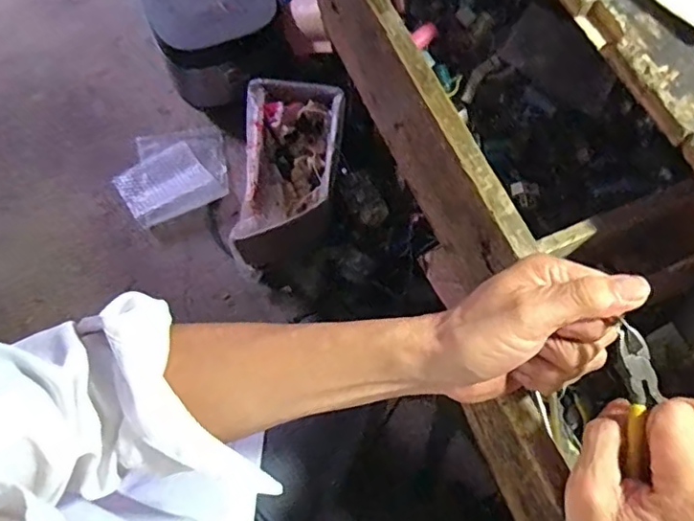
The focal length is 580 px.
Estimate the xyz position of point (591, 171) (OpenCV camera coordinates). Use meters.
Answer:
(0.212, -0.077, 0.491)

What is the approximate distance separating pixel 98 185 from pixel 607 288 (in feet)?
3.729

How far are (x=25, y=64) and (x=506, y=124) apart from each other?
1.273 metres

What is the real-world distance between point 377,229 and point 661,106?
0.769 m

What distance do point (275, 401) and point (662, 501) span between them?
222 mm

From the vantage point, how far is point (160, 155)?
1249mm

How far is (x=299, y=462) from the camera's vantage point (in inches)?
22.48

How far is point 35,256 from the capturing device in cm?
118.6

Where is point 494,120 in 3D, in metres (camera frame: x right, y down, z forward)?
(0.129, -0.122, 0.497)

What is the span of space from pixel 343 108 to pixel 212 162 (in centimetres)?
32.3

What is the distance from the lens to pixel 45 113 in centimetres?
129.1

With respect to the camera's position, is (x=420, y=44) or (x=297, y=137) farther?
(x=297, y=137)

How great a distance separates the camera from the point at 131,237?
1213 millimetres

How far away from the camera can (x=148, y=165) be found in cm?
123.6

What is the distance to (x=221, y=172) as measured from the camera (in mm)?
1245

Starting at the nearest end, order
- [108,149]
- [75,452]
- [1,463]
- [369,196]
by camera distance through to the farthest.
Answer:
1. [1,463]
2. [75,452]
3. [369,196]
4. [108,149]

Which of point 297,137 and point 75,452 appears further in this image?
point 297,137

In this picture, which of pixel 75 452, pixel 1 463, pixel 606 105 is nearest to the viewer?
pixel 1 463

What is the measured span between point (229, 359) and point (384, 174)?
774mm

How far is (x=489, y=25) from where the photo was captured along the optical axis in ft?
1.707

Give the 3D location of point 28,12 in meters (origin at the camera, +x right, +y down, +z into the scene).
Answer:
(-0.716, -0.557, 1.333)

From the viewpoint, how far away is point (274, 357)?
359mm

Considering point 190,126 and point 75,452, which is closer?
point 75,452
